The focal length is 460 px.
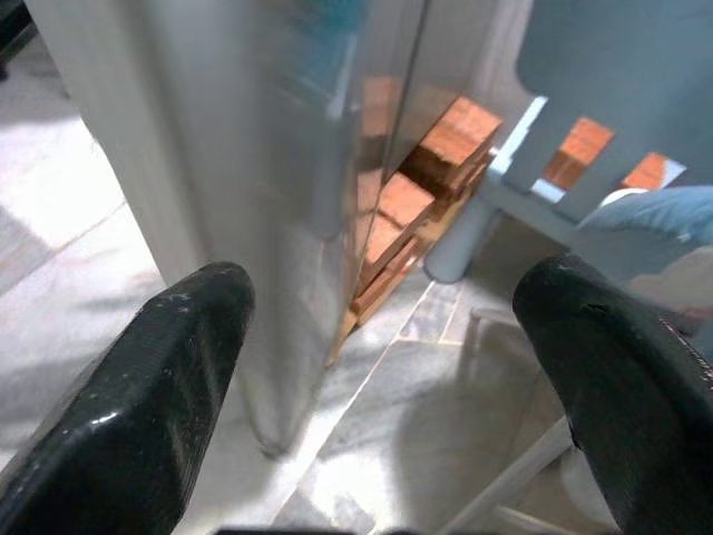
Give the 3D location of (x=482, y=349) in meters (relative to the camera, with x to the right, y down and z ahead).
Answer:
(0.222, 0.149, 0.819)

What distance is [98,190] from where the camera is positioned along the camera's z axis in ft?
2.992

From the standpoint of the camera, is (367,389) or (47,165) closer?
(367,389)

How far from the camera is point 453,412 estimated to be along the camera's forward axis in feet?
2.493

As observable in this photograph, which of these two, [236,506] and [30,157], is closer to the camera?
[236,506]

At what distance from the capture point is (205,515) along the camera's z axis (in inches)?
24.79

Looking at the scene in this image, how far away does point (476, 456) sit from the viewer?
2.400 feet

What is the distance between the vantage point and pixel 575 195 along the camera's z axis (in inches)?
25.66

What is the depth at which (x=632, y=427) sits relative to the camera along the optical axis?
66 mm

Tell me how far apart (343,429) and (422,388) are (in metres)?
0.152

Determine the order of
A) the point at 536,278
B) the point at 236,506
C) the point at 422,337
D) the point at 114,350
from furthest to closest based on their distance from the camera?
the point at 422,337 → the point at 236,506 → the point at 536,278 → the point at 114,350

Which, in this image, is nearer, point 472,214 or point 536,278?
point 536,278

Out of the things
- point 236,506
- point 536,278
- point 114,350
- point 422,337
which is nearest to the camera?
point 114,350

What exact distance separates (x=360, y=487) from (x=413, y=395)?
171 millimetres

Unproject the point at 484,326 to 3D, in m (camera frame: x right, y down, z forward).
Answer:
(0.230, 0.110, 0.840)

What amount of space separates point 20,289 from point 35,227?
0.439 feet

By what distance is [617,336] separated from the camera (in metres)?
0.068

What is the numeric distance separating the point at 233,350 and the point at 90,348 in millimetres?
789

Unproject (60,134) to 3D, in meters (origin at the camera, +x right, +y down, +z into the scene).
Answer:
(-0.654, -0.290, 0.982)

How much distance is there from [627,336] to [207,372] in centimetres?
6.6

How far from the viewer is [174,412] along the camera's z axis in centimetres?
6.4

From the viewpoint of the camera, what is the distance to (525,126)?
0.638 metres

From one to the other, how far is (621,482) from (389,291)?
0.767 m
